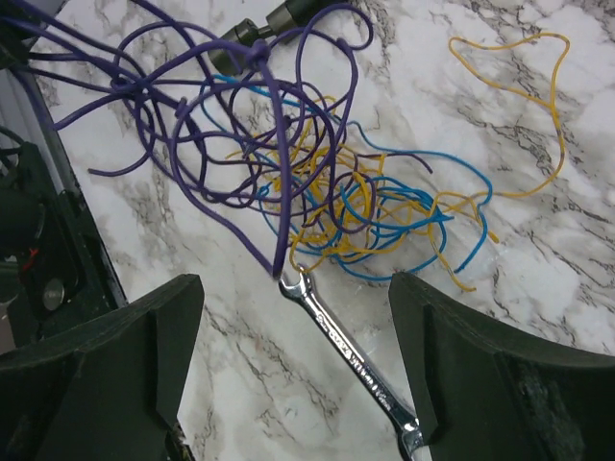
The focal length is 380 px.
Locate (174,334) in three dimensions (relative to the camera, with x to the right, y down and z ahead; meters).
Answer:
(-0.042, 0.032, 0.117)

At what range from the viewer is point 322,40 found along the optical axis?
286 millimetres

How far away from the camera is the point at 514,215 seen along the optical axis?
8.40 inches

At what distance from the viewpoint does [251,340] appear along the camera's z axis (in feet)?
0.882

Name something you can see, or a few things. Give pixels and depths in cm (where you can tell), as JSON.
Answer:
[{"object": "silver wrench", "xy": [351, 360], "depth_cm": 23.6}, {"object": "cables", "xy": [327, 183]}]

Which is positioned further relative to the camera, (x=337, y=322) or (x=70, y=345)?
(x=337, y=322)

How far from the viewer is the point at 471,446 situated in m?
0.077

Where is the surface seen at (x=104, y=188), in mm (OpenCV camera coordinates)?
(-199, -42, 362)

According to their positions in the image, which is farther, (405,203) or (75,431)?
(405,203)

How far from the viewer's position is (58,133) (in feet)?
1.345

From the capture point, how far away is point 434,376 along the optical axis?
0.098 m

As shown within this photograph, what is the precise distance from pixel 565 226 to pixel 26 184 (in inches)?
19.01

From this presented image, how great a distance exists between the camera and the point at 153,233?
325 mm

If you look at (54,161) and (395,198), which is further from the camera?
(54,161)

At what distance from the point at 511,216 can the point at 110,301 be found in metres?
0.325

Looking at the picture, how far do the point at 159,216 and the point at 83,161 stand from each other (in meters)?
0.131

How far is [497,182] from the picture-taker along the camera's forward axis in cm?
22.0

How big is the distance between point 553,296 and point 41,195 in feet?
1.478
